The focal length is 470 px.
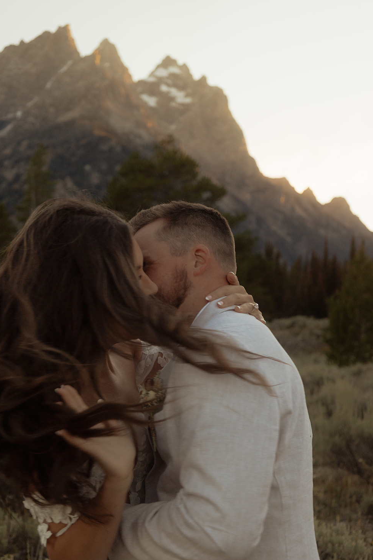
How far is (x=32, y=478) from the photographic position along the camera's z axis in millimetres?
1461

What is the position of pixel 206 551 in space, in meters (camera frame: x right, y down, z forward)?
(0.06, 0.77, 1.34)

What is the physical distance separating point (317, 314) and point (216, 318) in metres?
34.7

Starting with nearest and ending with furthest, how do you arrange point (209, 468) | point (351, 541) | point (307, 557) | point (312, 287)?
point (209, 468)
point (307, 557)
point (351, 541)
point (312, 287)

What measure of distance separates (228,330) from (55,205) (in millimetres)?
821

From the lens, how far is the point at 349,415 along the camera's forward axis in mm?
6981

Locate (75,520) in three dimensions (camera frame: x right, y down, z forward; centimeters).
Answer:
(-36, 78, 153)

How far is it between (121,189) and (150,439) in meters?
16.0

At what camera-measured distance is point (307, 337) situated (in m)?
22.6

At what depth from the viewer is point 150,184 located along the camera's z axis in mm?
17321

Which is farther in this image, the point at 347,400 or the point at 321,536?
the point at 347,400

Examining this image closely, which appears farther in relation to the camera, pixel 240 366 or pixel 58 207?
pixel 58 207

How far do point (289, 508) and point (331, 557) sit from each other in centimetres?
287

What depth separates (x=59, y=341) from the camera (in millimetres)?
1542

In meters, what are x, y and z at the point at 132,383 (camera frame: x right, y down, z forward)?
(-0.24, 0.47, 2.14)

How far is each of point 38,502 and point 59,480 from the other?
0.20 m

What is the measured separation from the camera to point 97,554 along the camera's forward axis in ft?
5.00

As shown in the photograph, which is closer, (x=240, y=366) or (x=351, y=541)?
(x=240, y=366)

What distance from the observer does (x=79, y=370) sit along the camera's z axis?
4.89 ft

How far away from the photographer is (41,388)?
143 centimetres

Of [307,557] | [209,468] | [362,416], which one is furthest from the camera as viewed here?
[362,416]

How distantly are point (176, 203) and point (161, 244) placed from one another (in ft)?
1.11

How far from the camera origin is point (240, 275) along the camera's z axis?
20.1m
